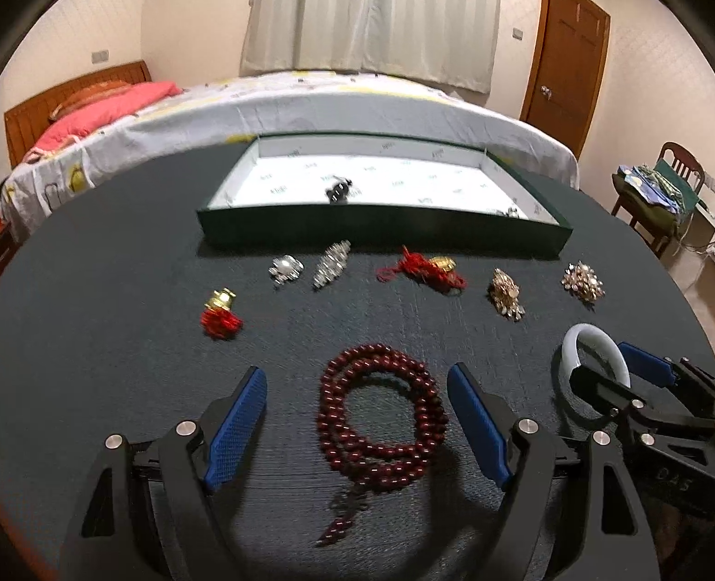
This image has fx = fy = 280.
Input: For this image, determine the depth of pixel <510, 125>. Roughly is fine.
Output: 49 centimeters.
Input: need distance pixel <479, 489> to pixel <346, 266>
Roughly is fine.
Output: 16 centimeters.
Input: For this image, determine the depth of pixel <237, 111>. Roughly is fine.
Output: 46 centimeters.
